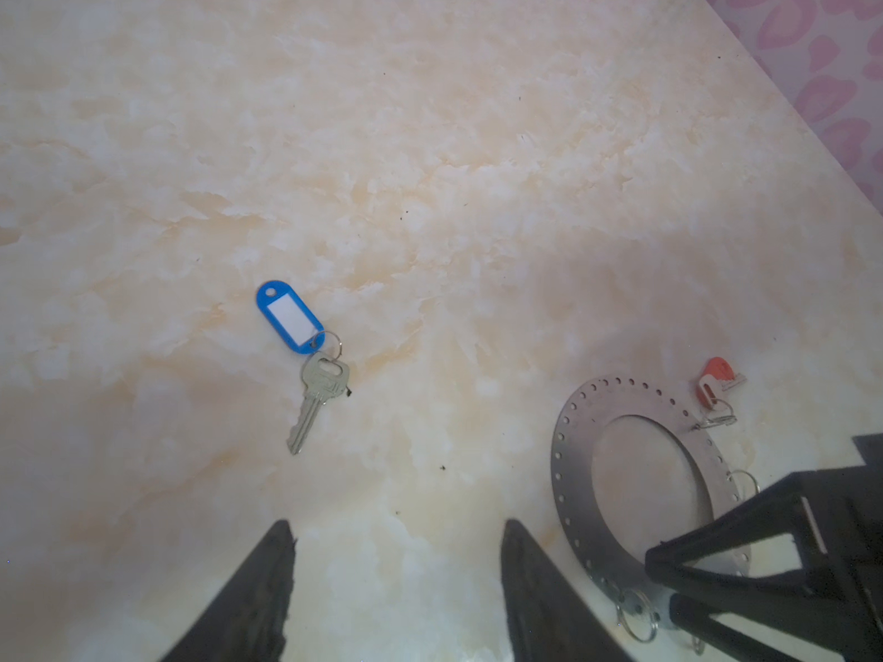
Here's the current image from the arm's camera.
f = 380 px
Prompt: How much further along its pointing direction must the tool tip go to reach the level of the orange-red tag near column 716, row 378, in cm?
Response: Close to 17.8 centimetres.

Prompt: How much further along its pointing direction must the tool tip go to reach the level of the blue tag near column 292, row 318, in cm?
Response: Close to 13.5 centimetres.

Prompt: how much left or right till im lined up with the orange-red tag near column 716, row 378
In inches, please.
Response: Roughly 9.9 inches to the right.

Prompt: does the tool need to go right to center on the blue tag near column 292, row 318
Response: No

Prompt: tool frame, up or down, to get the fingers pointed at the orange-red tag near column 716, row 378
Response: Move down.

